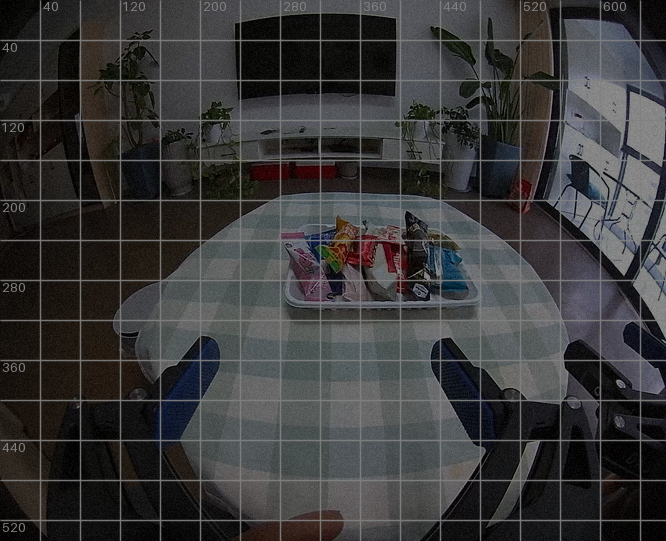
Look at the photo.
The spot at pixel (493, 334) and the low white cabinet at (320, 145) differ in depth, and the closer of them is the spot at pixel (493, 334).
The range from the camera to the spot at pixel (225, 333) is 0.31 m.
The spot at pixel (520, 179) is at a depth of 1.71 m.
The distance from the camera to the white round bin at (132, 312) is 0.55 m.
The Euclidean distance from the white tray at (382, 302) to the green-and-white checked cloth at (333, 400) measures 0.13 m.
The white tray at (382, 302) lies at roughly 0.31 m from the camera.
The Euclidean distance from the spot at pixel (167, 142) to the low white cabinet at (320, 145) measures 1.31 m.
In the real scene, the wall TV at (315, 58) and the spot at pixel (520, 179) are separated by 2.06 m, point to point.
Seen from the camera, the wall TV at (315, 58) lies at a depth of 1.61 m.
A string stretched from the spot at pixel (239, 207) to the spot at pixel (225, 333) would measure 1.58 m.
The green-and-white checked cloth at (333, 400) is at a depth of 0.24 m.
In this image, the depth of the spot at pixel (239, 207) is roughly 1.73 m.
